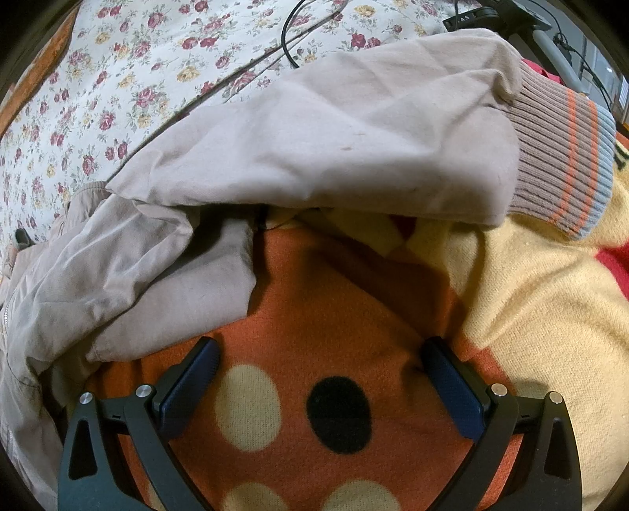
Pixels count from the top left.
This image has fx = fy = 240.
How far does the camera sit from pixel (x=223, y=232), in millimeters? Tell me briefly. Maybe 118 millimetres.
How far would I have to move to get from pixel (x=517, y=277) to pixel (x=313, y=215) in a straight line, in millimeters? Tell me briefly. Straight line: 113 millimetres.
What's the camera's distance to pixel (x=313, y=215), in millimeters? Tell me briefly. Looks like 141 millimetres.
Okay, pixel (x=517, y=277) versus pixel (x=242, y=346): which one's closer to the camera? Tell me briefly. Looks like pixel (x=517, y=277).
